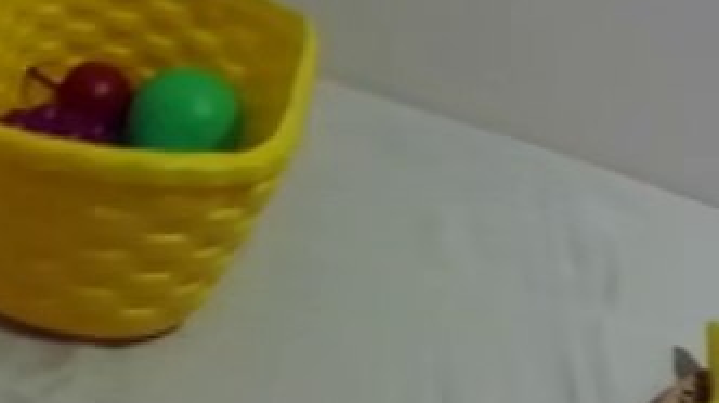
Distance from camera: which is greater, the basket at (107, 163) or the small red fruit at (96, 85)?
The small red fruit
Which of the green round fruit at (182, 107) or pixel (388, 193) is the shorter distance from the camera?
The green round fruit at (182, 107)
Give the depth of pixel (122, 271) relative to the camera.
Approx. 34.2cm
